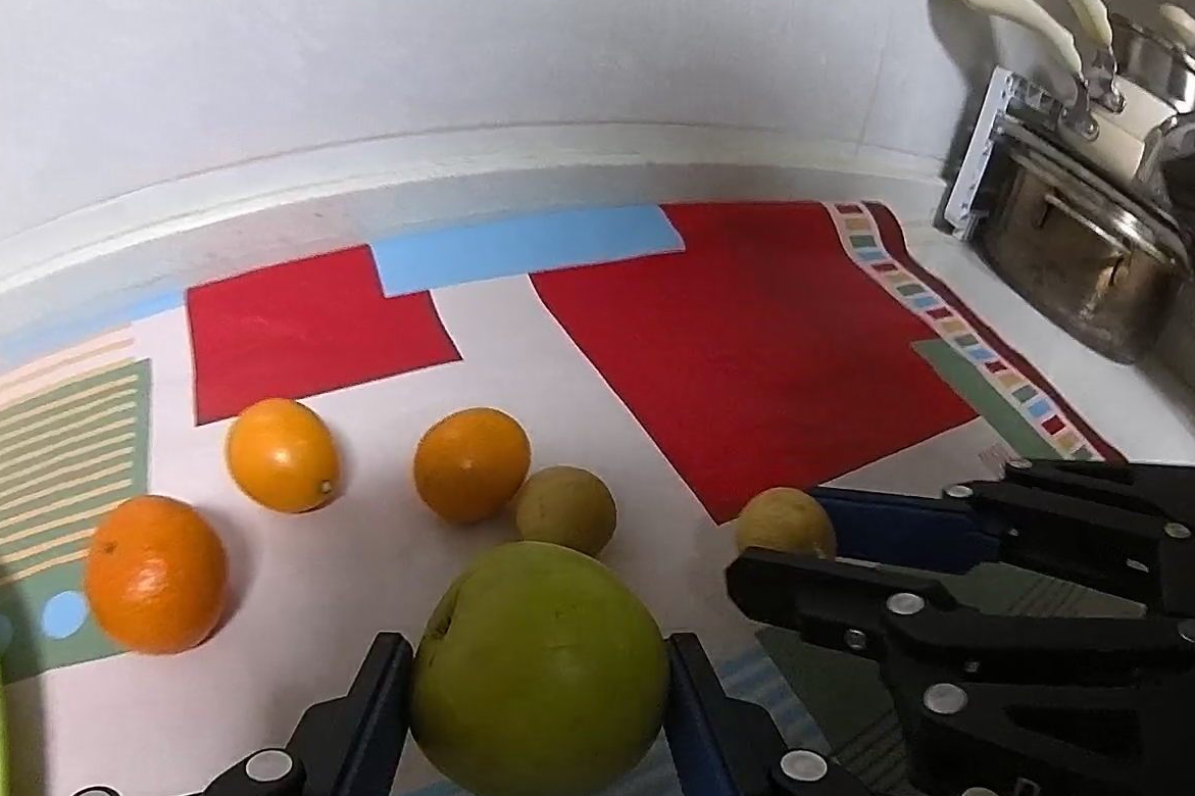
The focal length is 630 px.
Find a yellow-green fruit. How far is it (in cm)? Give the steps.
Position in the image: (561, 505)
Edge pixels: (517, 496), (616, 518)
Size in pixels = √((616 - 517)² + (518 - 496)²) = 101 px
Physical size ≈ 2.8 cm
Depth = focal length × physical size / size in pixels = 630 × 2.8 / 101 = 17.5 cm
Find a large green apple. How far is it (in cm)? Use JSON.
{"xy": [539, 680], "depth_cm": 9.2}
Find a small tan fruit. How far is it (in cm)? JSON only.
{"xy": [783, 518], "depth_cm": 14.5}
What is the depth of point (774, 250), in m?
0.317
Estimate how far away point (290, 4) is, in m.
0.189
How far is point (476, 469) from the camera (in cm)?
17.2
